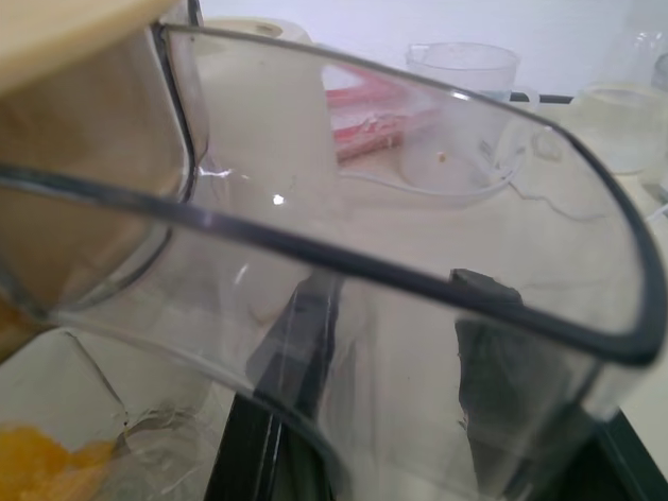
Input: Checking: how far is the surface at 360,131 from my camera right now?
Output: 34.1 centimeters
Input: What distance separates the surface at 360,131 from the surface at 372,142?
Output: 1.3 centimeters
Input: Tell me if the surface at 400,144 is nearer to the camera than 20 centimeters. (yes/no)
Output: no
Input: Estimate the distance between the camera and the surface at 575,101.
Output: 37.6 centimeters
Input: Depth reading at the surface at 372,142?
Output: 34.1 centimeters
Input: In three-dimensional space, how far apart are the surface at 575,101 and the surface at 400,144?
Output: 17.3 centimeters
